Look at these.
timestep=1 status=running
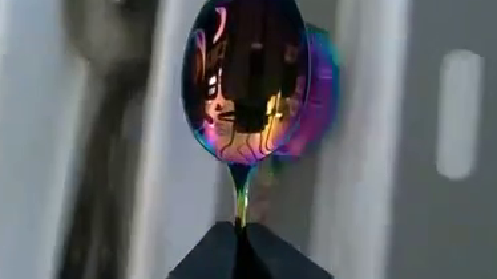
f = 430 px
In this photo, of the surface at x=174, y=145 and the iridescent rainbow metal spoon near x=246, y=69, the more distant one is the surface at x=174, y=145.
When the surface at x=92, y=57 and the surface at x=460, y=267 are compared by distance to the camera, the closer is the surface at x=460, y=267.
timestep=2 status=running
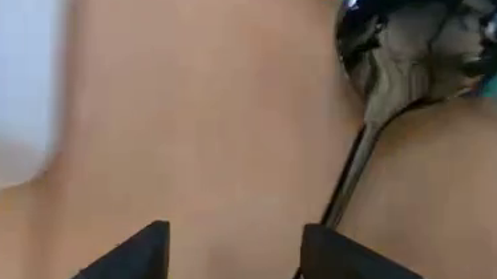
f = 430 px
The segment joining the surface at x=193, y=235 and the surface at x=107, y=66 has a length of 7.1 centimetres.
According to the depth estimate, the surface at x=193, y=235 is 13.0 centimetres from the camera.
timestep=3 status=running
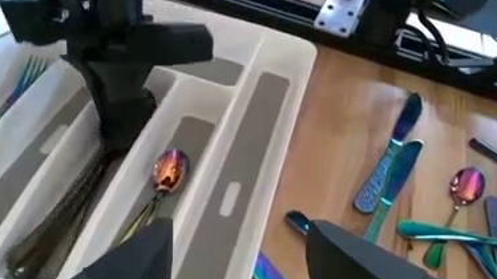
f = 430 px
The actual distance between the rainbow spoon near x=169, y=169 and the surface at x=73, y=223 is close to 9.3 centimetres.
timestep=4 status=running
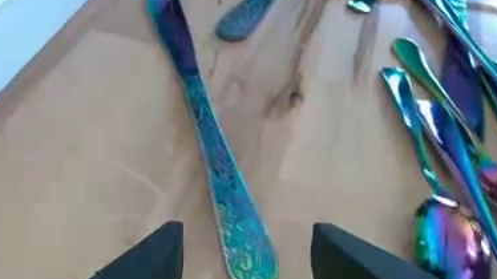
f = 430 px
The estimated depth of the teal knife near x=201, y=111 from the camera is 21.0 centimetres.
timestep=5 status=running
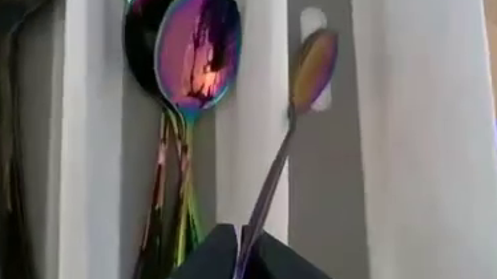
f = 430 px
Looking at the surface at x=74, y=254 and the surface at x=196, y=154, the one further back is the surface at x=196, y=154.
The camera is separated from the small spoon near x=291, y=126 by 15.8 centimetres.
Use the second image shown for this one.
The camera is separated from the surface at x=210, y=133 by 13.9 centimetres.
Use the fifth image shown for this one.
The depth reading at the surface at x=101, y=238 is 13.1 centimetres.
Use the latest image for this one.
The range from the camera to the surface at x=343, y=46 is 18.2 centimetres.
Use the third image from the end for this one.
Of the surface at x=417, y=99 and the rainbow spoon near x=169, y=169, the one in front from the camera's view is the rainbow spoon near x=169, y=169.
